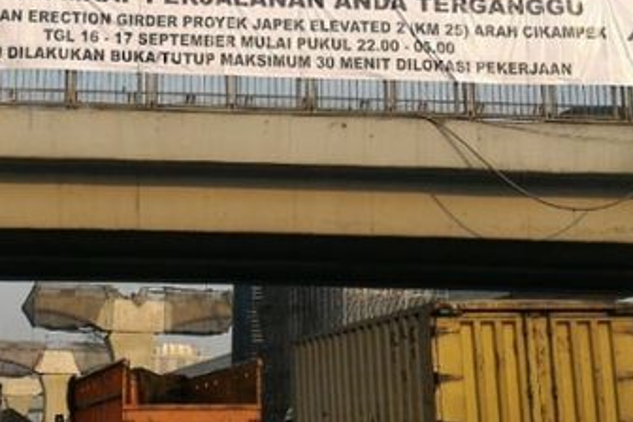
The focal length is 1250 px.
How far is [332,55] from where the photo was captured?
21647 mm

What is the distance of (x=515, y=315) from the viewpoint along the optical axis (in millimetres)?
12290

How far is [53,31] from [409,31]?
6188mm

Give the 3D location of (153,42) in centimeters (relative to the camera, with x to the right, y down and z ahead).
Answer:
(-277, -286, 2104)

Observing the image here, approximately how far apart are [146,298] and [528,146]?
2952 centimetres

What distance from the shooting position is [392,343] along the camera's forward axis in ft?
42.7

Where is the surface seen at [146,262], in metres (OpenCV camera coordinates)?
(-3.77, 1.14, 27.70)

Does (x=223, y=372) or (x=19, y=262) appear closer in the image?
(x=223, y=372)

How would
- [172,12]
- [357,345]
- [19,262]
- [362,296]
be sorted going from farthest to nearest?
[362,296]
[19,262]
[172,12]
[357,345]

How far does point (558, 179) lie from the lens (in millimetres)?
23535

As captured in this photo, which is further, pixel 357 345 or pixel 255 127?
pixel 255 127

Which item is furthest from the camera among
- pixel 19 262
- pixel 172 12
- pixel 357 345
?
pixel 19 262

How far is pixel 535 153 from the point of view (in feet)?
73.9

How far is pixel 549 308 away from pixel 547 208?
11.4 metres

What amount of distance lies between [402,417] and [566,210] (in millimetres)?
11695

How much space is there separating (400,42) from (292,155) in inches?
107

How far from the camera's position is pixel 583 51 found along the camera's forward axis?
22.6m

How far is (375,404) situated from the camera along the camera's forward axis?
13.6m

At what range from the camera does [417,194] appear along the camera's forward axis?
23302mm

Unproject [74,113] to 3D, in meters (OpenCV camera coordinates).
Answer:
(-4.19, -1.67, 21.45)

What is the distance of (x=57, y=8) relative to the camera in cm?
2109

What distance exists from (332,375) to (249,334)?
38.0 meters

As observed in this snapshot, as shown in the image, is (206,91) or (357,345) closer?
(357,345)
